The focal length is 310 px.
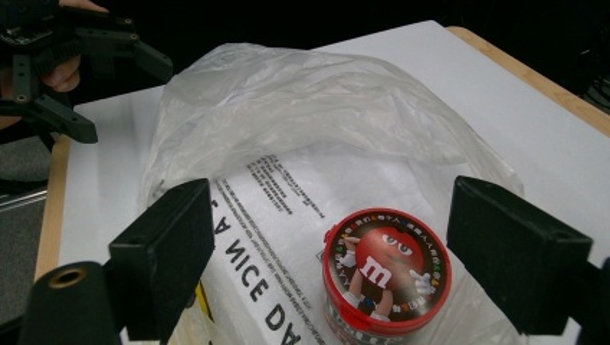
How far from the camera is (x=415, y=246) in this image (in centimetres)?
16.1

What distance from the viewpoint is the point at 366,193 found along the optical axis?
0.274 m

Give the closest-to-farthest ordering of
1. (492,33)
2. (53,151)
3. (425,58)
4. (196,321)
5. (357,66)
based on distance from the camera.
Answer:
(196,321) → (357,66) → (53,151) → (425,58) → (492,33)

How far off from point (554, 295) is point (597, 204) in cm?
27.7

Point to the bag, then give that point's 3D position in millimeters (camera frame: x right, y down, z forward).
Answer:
[302, 122], at (-1, -46, 284)

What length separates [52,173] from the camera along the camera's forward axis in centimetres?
30.9

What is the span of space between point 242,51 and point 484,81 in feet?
0.953

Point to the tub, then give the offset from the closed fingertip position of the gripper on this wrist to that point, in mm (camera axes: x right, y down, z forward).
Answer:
(387, 276), offset (32, 42, 39)

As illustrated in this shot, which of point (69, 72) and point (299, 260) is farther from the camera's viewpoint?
point (69, 72)

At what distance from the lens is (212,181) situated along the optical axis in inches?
11.22

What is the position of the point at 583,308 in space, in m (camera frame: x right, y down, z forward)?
(0.055, 0.027, 0.061)

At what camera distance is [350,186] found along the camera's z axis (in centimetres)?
27.9

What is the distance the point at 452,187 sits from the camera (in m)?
0.266

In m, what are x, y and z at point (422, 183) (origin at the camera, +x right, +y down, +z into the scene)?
(0.105, 0.009, 0.276)

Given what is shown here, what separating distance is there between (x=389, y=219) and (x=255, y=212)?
5.09 inches

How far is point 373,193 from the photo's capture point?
0.274 meters

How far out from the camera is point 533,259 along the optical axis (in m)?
0.066

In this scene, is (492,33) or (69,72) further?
(492,33)

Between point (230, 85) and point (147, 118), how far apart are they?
0.147 meters
